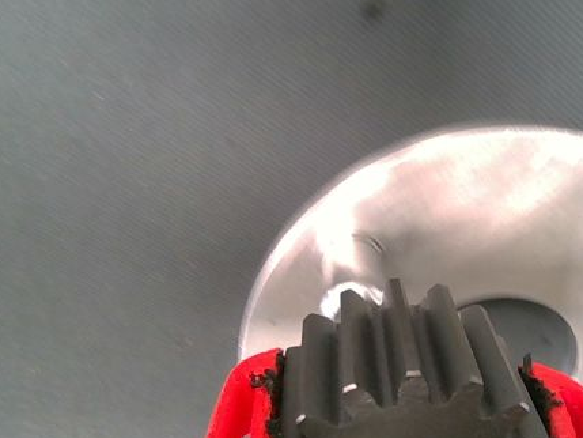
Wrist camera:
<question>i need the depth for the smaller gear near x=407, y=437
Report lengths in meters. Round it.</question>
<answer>0.07 meters</answer>
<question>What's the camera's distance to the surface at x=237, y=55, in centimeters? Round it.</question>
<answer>12 centimeters</answer>
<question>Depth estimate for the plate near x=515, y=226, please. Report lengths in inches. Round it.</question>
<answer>5 inches</answer>
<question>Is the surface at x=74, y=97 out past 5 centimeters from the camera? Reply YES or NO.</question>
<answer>YES</answer>
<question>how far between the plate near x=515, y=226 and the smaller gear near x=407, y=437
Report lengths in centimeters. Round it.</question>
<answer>7 centimeters</answer>
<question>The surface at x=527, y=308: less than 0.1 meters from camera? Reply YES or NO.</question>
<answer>NO</answer>
